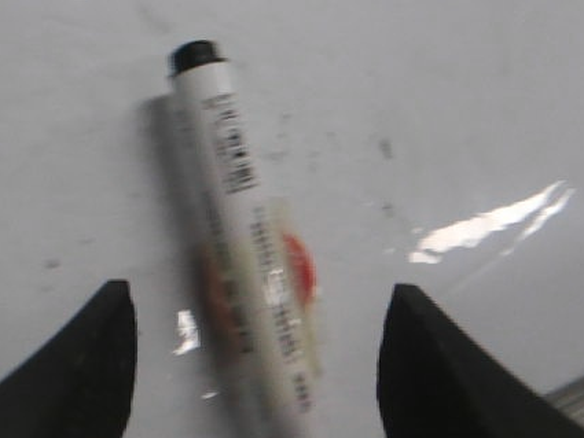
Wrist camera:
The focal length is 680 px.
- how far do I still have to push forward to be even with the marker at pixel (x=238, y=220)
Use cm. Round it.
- The marker at pixel (x=238, y=220) is 6 cm ahead.
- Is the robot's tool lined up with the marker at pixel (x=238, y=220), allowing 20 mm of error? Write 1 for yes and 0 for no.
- 1
